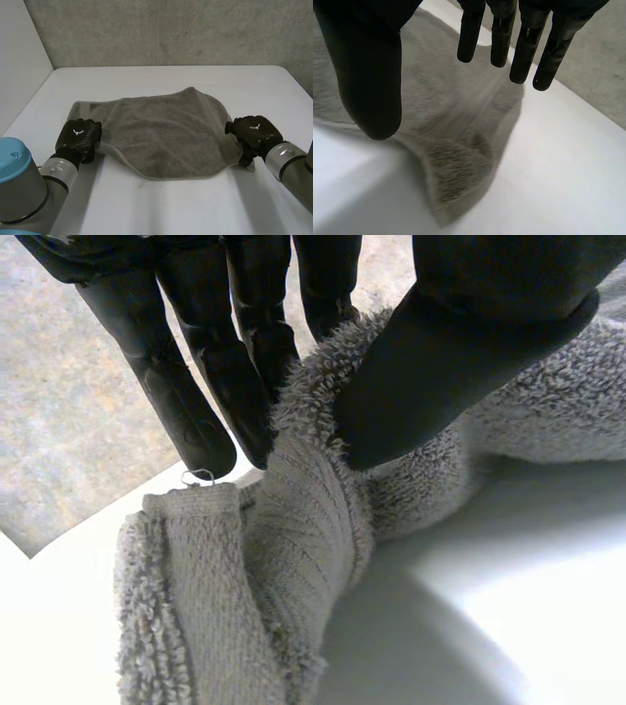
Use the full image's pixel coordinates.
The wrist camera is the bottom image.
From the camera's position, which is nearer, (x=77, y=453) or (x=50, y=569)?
(x=50, y=569)

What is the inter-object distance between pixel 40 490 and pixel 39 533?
74mm

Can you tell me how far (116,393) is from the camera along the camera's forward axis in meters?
0.633

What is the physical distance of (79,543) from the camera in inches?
21.51

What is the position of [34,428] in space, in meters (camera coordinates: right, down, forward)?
(-0.444, -0.071, 0.605)

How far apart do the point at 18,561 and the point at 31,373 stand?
294mm

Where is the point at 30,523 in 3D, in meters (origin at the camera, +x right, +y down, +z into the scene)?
(-0.474, 0.084, 0.637)

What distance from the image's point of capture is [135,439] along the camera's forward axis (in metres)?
0.662

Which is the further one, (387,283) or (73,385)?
(387,283)

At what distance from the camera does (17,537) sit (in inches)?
24.70

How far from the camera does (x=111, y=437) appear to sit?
0.647m

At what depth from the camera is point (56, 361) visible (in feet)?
1.947

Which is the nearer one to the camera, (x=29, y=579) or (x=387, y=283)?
(x=29, y=579)

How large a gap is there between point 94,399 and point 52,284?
0.567 feet

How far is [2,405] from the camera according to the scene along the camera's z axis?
22.97 inches

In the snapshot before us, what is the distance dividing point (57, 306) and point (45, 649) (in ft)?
1.662

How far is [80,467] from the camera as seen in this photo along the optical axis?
2.107 ft
